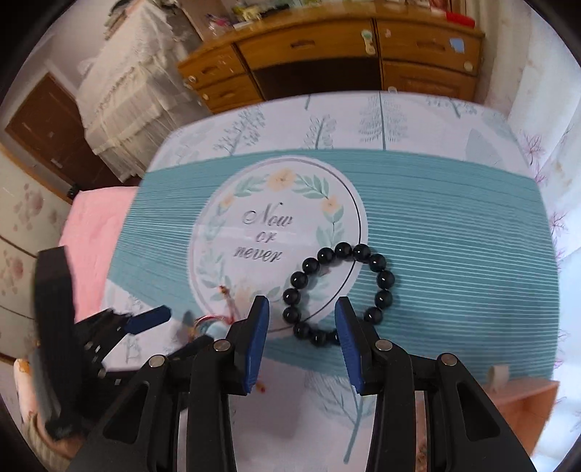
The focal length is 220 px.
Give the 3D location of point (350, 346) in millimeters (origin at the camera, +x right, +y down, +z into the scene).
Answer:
(21, 40, 83)

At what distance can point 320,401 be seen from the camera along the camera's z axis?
155 millimetres

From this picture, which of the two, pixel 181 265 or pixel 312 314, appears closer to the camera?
pixel 312 314

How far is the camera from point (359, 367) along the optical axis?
0.070 meters

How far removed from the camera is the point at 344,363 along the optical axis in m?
0.162

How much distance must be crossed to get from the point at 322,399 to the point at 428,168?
248mm

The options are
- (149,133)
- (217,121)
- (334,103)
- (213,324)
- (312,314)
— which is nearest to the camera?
(312,314)

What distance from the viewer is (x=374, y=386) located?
0.212 ft

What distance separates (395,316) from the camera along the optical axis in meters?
0.164

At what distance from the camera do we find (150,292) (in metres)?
0.252

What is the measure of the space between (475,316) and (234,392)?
189mm

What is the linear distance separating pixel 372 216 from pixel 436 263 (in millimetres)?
74

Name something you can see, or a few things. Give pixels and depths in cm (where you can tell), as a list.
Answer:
- wooden dresser (327, 62): 57.0 cm
- black bracelet (338, 291)

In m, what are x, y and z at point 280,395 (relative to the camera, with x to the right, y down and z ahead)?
(-0.017, 0.129, 0.165)

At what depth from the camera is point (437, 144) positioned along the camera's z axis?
0.674 feet

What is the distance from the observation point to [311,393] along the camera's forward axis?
0.159m

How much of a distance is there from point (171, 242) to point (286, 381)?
22.8 centimetres

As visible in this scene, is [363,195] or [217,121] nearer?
[363,195]
